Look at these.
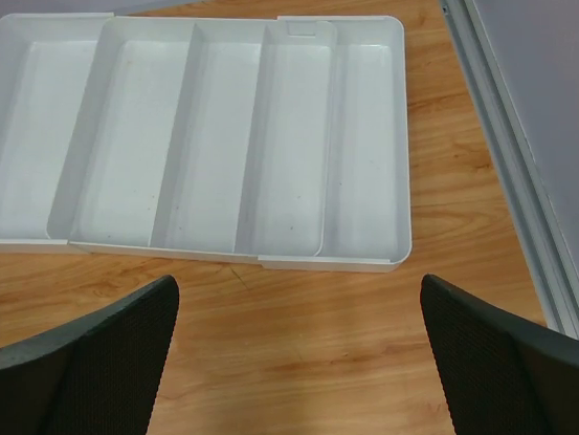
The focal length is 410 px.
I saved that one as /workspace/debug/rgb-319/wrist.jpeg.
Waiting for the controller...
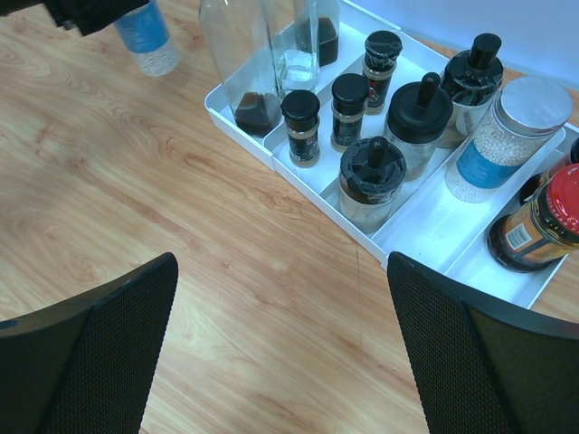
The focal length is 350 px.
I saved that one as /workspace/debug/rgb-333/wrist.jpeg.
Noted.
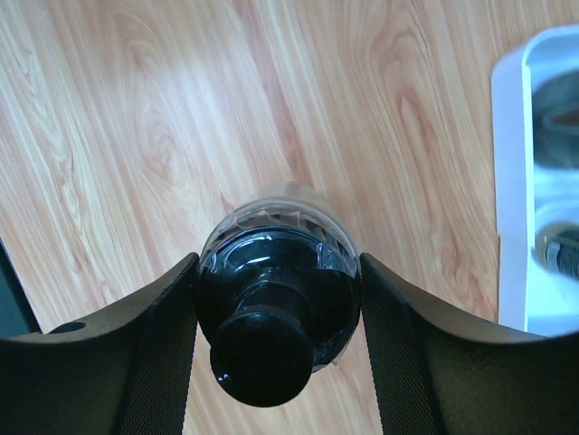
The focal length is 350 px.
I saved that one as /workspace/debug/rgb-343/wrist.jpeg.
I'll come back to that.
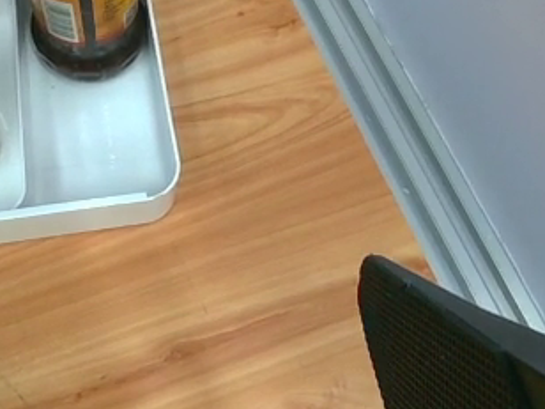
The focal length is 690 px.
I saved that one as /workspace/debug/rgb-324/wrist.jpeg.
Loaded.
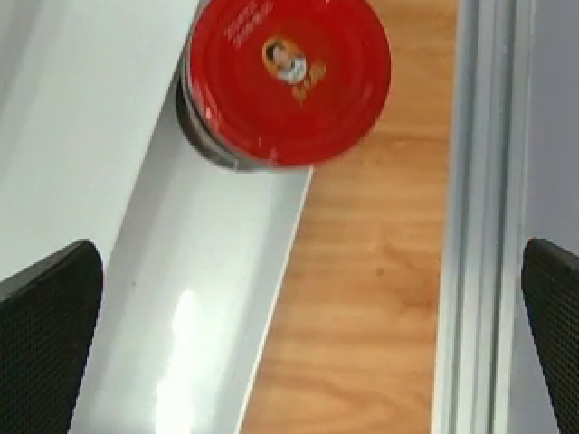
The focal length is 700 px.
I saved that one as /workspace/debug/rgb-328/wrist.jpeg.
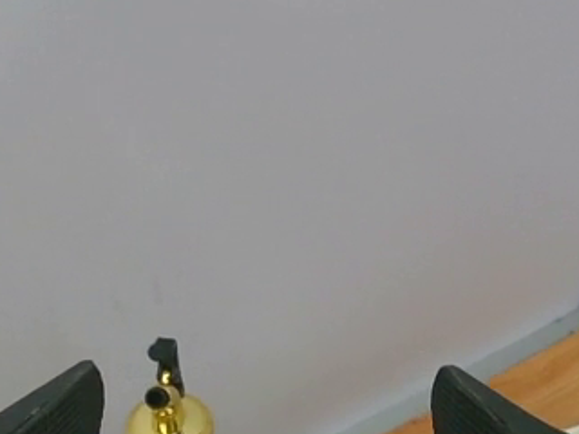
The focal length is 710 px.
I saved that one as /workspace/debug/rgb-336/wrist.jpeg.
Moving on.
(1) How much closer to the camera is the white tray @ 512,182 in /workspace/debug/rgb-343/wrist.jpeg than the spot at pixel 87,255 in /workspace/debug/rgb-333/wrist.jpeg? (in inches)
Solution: 8.1 inches
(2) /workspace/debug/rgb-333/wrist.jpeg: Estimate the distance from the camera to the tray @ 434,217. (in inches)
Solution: approx. 16.5 inches
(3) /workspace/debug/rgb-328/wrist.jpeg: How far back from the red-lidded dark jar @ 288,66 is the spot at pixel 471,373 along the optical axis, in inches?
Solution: approx. 8.0 inches
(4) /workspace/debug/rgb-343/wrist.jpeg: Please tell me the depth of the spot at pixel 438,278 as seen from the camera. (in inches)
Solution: approx. 11.1 inches
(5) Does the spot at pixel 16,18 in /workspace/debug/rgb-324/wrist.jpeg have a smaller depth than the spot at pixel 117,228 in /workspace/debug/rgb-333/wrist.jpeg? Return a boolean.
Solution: true
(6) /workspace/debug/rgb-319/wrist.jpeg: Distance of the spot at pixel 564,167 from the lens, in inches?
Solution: approx. 16.2 inches
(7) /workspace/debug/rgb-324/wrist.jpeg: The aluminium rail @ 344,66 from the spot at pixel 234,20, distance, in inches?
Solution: approx. 3.3 inches
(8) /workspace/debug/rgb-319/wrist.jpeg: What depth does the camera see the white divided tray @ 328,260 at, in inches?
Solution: approx. 13.9 inches
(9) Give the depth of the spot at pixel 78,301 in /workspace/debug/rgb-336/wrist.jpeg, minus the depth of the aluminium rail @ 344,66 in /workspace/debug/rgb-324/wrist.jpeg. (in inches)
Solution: -3.2 inches
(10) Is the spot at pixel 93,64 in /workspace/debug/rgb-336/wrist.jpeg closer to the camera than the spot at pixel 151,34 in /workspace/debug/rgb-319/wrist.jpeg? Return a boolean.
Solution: true
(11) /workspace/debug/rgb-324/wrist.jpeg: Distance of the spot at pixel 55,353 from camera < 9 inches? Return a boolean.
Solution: false
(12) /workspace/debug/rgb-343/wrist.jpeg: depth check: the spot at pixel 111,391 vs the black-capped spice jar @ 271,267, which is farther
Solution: the black-capped spice jar @ 271,267
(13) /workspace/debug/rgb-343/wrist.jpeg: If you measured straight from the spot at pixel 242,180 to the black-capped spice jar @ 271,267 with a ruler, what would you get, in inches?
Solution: approx. 7.1 inches
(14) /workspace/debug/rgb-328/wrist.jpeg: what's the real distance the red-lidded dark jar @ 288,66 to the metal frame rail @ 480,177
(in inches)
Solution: approx. 8.8 inches
